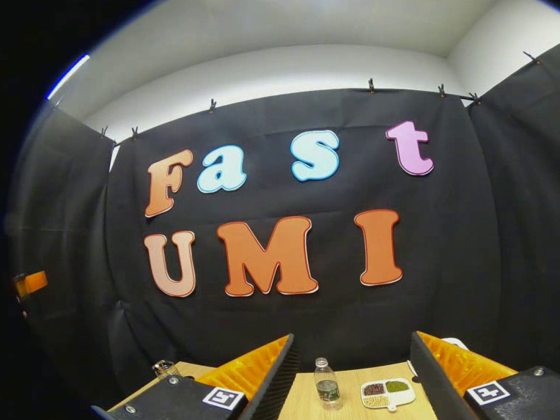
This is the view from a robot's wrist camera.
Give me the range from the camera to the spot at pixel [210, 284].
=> The depth is 81.1 centimetres.
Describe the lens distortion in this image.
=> Strong fisheye distortion with dark corners.
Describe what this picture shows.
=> A fisheye view past a gripper's two orange-lined jaws shows a wooden table with a clear bottle and a divided white tray, in front of a black curtain with large colourful letters on it.
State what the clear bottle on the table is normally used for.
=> It is normally used for holding a drink or other liquid.
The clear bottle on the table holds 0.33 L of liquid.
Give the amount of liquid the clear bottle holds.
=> 0.33 L
